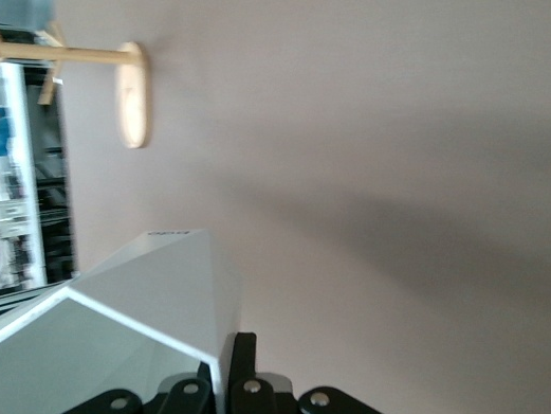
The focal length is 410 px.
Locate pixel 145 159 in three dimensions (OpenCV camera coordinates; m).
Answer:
(-0.283, -0.103, 0.877)

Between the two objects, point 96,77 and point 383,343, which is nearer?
point 383,343

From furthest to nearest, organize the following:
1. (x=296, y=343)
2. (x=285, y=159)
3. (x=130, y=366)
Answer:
(x=296, y=343)
(x=285, y=159)
(x=130, y=366)

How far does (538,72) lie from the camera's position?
28.6 centimetres

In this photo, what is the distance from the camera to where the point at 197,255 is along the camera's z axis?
17.6 centimetres

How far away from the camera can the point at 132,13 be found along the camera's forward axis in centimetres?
81.9

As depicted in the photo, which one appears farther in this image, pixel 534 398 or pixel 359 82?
pixel 359 82

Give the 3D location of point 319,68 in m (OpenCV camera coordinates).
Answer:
(0.048, -0.150, 0.443)

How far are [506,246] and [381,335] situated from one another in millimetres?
166

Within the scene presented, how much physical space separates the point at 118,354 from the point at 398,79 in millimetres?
320

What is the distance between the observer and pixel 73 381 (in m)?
0.156

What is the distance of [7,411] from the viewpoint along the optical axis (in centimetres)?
13.8

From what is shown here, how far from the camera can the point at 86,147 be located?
1.247 metres

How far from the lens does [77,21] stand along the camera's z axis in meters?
1.132

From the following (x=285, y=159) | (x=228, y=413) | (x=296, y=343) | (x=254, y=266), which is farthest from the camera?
(x=254, y=266)

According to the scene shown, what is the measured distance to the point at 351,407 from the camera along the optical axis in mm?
107

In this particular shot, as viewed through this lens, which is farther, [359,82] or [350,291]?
[350,291]

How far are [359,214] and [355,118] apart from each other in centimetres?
9.9

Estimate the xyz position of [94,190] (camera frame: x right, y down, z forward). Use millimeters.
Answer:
(-559, -52, 1239)

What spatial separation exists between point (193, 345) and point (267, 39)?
0.454 m

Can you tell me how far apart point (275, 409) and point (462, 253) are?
0.289m

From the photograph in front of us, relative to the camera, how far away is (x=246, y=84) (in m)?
0.550

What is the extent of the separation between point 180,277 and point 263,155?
0.398m
